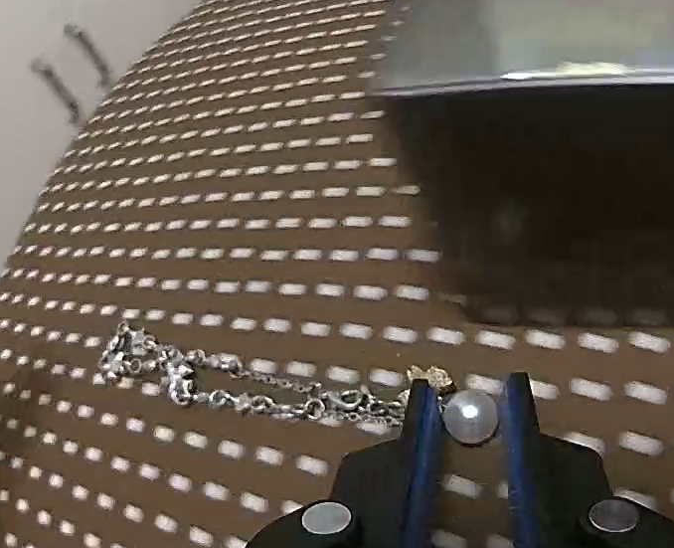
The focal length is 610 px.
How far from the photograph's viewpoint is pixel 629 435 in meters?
0.113

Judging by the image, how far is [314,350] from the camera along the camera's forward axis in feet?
0.521

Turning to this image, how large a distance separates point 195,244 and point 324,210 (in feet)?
0.156

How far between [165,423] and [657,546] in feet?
0.434

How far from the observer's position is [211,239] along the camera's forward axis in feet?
0.662

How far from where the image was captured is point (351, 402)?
145mm

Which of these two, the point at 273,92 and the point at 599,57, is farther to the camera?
the point at 273,92

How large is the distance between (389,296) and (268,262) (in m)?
0.044

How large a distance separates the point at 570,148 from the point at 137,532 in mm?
138

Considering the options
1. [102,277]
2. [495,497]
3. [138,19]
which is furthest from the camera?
[138,19]

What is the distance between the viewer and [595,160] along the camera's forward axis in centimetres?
9.0

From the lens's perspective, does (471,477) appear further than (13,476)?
No

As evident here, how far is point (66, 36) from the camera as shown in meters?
0.713

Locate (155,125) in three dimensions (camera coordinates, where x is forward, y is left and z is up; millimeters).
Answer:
(267, 85, 65)

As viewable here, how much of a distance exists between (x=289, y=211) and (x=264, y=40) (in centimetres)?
12.3

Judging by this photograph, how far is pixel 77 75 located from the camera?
74.1cm

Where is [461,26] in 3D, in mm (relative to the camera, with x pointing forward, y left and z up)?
(134, -28, 58)

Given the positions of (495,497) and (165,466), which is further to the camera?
(165,466)

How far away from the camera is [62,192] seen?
0.876 ft

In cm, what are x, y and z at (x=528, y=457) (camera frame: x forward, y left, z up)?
(9.4, -3.0, -3.0)

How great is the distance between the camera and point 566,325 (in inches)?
5.24

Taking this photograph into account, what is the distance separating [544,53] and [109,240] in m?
0.169

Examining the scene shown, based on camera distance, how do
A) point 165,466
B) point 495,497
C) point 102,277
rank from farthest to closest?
point 102,277, point 165,466, point 495,497
